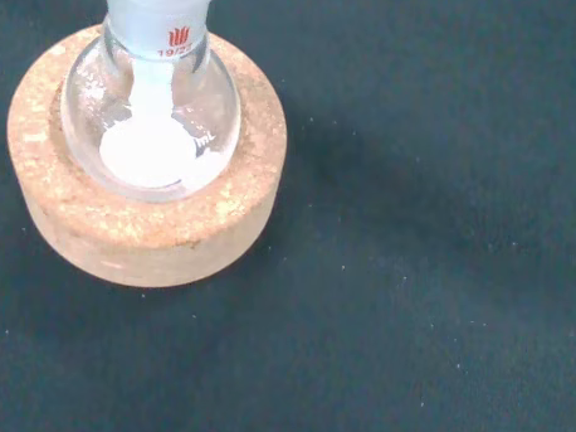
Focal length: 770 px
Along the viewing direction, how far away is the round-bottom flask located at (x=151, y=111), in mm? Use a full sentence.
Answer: Relative to the camera, the round-bottom flask located at (x=151, y=111) sits at a depth of 205 millimeters.
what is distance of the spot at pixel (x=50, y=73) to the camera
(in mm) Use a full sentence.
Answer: The z-distance from the camera to the spot at pixel (x=50, y=73) is 226 millimeters.
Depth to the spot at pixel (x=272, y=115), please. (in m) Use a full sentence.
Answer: In camera coordinates, the spot at pixel (x=272, y=115) has a depth of 0.232 meters.
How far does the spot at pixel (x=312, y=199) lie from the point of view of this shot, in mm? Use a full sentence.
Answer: The spot at pixel (x=312, y=199) has a depth from the camera of 255 millimeters.
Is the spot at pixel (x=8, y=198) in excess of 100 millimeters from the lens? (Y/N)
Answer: Y
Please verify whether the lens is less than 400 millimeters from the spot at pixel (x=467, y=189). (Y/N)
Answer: Y
